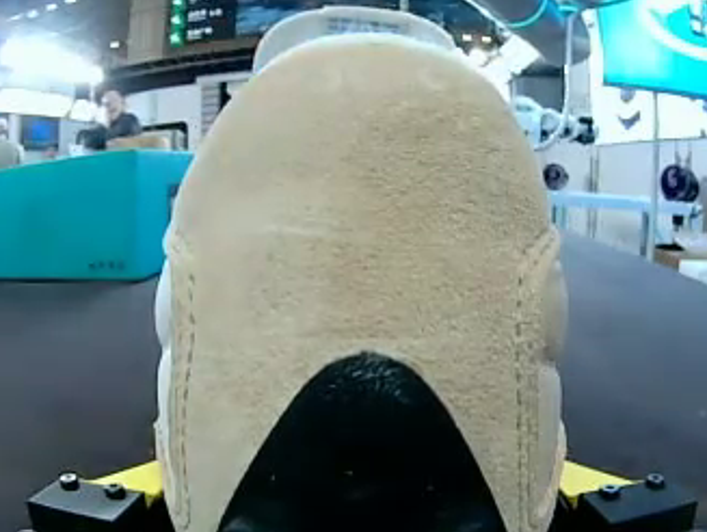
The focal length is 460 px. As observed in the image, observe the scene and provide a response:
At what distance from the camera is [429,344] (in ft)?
0.211

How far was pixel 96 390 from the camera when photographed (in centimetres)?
21.2

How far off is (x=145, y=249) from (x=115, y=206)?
0.192 ft

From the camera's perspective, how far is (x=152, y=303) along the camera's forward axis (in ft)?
1.216

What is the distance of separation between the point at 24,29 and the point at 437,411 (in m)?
7.122

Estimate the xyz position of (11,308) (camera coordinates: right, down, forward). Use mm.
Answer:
(-326, 36, 346)

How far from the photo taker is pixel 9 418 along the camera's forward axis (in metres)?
0.170

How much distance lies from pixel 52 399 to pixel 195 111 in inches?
280.19

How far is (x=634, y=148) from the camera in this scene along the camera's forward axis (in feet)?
12.032

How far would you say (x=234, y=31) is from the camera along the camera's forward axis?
5.801 meters

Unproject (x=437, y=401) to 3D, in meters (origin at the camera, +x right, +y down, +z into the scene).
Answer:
(0.012, 0.019, 0.062)

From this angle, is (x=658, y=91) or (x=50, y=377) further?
(x=658, y=91)

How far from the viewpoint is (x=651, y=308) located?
0.346 metres

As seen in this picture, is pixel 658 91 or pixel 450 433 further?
pixel 658 91

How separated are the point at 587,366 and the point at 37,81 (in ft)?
23.238

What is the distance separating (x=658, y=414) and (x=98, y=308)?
16.28 inches

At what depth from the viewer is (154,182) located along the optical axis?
473 millimetres

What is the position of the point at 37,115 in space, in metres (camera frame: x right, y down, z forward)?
(-4.282, -2.075, 4.889)

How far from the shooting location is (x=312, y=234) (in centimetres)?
6.5

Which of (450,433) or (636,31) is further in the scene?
(636,31)

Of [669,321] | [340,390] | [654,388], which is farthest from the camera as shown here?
[669,321]

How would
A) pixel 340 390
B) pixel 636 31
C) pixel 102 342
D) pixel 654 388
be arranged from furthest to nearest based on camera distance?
1. pixel 636 31
2. pixel 102 342
3. pixel 654 388
4. pixel 340 390

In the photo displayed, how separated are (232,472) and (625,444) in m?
0.170
